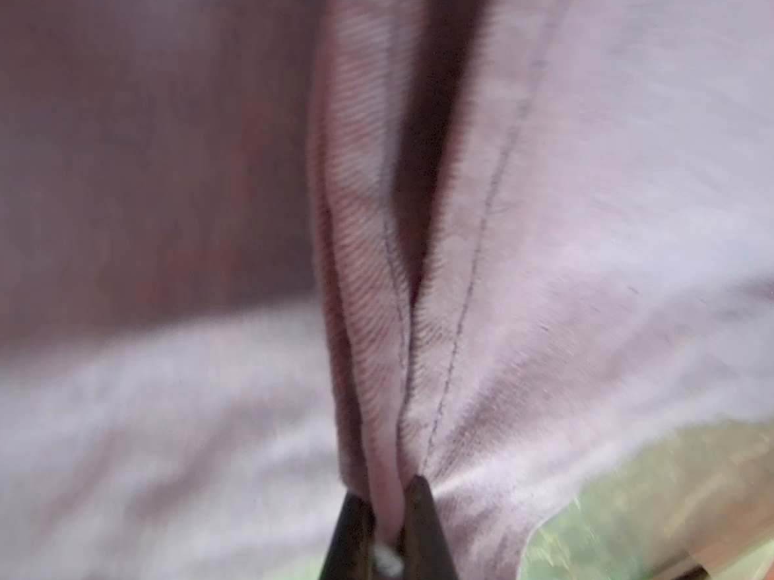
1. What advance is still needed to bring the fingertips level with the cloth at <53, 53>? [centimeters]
Roughly 2.1 centimeters.
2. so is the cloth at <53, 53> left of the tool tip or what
Yes.
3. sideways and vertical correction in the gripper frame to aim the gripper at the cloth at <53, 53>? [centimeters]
Left 5.8 centimeters, up 8.2 centimeters.
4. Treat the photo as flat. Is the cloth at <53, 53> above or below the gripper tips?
Above.
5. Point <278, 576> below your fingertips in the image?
Yes.
